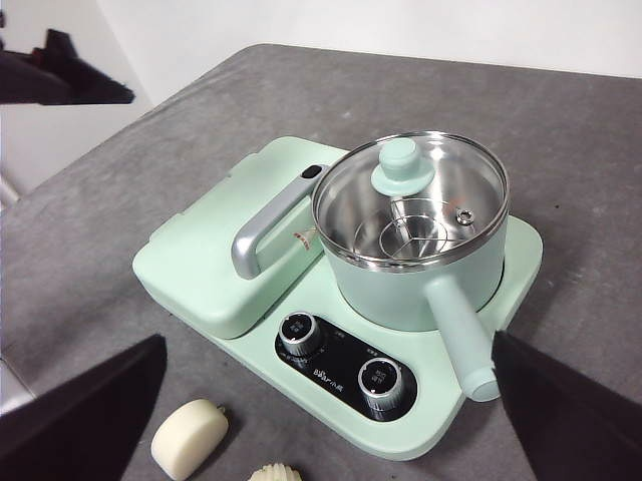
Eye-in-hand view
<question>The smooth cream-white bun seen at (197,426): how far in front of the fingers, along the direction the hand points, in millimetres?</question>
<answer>196</answer>
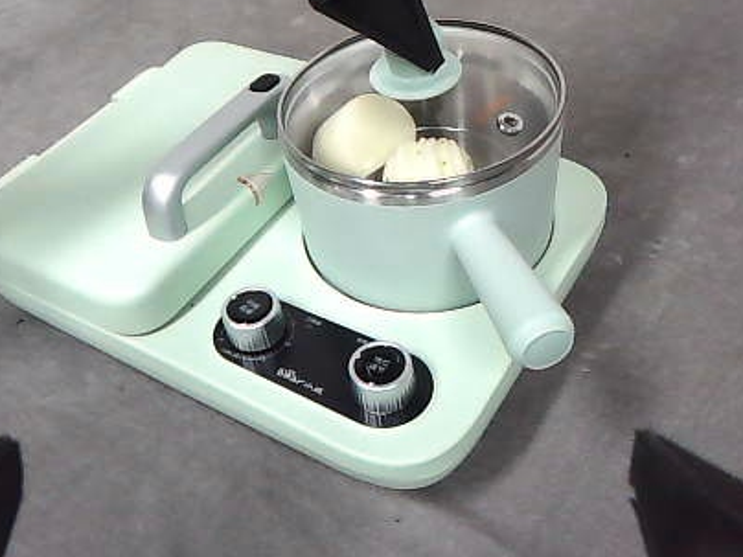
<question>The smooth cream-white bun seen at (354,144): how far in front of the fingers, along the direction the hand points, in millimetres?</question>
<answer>365</answer>
